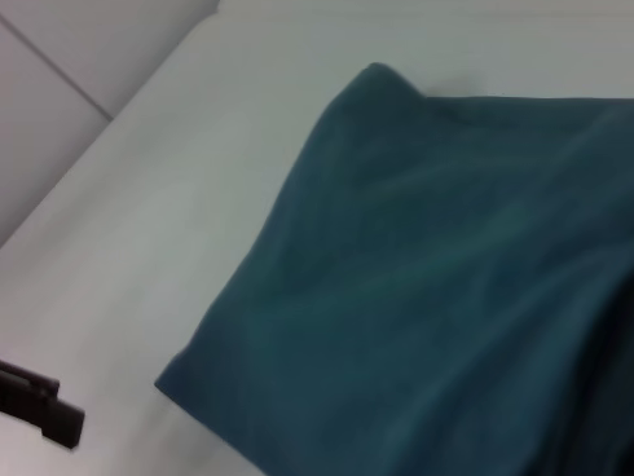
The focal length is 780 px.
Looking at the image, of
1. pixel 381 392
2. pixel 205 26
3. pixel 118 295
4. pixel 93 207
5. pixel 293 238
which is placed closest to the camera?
pixel 381 392

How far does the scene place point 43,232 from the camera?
76.1 centimetres

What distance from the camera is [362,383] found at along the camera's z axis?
400 millimetres

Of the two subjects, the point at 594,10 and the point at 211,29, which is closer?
the point at 594,10

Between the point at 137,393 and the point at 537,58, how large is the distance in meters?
0.327

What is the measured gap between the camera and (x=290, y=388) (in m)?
0.431

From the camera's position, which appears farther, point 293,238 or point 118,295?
point 118,295

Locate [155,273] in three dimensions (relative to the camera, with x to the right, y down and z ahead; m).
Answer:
(-0.120, 0.026, 0.591)

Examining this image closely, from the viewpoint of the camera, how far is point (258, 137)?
0.624m

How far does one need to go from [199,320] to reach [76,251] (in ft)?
0.724

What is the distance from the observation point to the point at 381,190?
48.3cm

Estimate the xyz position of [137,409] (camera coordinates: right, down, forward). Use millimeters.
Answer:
(-112, 108, 503)

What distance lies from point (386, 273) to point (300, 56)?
0.952ft

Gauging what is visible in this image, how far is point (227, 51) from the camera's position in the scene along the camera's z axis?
764 mm

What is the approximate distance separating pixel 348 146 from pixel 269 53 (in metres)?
0.206

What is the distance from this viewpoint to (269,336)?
0.464 m

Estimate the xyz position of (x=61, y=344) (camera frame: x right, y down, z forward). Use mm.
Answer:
(-194, 81, 610)

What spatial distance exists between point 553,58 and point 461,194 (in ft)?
0.342

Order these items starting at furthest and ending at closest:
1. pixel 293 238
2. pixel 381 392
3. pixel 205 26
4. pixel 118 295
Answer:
pixel 205 26 > pixel 118 295 > pixel 293 238 > pixel 381 392

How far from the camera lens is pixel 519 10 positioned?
51.3 centimetres

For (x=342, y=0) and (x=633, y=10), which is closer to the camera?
(x=633, y=10)

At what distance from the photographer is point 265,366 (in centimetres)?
45.1

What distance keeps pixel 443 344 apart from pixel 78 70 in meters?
0.571
